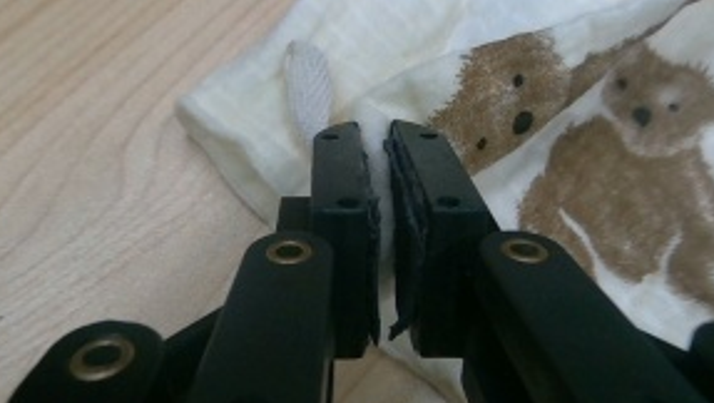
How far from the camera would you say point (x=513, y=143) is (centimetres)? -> Around 12.4 cm.
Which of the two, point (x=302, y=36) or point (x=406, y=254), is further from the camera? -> Point (x=302, y=36).
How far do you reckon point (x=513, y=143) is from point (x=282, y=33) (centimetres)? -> Around 6.0 cm.
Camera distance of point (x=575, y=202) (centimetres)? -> Around 12.0 cm.
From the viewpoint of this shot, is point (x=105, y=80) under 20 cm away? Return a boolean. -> True
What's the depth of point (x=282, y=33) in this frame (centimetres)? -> Around 12.8 cm.
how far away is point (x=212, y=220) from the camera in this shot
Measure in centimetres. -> Around 12.2 cm.
